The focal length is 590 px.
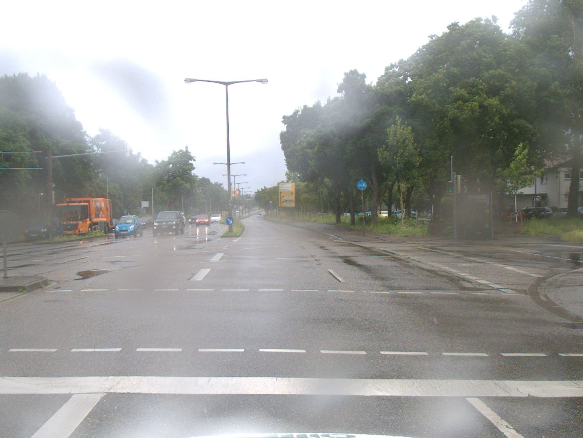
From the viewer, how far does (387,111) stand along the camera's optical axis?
43.4m

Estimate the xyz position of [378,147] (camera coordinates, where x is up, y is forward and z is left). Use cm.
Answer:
(512, 4417, -648)

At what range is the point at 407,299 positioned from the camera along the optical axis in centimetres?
1070

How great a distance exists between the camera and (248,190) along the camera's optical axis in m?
39.6

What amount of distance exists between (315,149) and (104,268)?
3272 centimetres

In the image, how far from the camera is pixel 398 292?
11802 mm

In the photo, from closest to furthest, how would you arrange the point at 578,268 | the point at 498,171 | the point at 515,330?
the point at 515,330
the point at 578,268
the point at 498,171

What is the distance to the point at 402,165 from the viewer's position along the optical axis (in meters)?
37.9

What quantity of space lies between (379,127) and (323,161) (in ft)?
18.7

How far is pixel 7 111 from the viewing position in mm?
77380

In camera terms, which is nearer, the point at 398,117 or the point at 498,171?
the point at 498,171

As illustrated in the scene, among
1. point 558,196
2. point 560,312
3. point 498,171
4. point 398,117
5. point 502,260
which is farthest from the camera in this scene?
point 558,196

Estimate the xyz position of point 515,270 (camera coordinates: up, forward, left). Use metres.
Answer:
(-1.31, 16.05, -6.04)

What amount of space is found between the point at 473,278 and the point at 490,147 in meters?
39.8

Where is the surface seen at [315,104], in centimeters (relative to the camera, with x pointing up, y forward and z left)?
(1172, 6363, -260)

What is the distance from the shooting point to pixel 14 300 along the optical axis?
10.4 metres

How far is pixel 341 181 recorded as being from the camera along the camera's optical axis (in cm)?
5705

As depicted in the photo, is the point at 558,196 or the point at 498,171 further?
the point at 558,196

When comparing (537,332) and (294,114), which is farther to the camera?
(294,114)

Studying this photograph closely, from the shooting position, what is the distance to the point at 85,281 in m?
13.4

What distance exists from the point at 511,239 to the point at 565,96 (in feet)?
56.2

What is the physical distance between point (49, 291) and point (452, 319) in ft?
24.4

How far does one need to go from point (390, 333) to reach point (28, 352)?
4.39m
